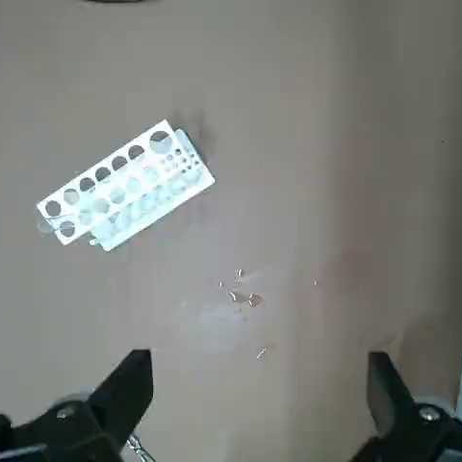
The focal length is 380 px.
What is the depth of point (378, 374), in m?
0.152
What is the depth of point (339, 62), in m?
0.584
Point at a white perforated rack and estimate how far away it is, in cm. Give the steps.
Position in the image: (157, 170)
Opposite edges: (58, 236), (193, 148)
Size in the image = √((193 - 58)² + (236 - 148)²) = 161 px
Real size ≈ 23.8 cm
Depth = focal length · real size / size in the image = 380 · 23.8 / 161 = 56.2 cm
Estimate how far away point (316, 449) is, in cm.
68.2
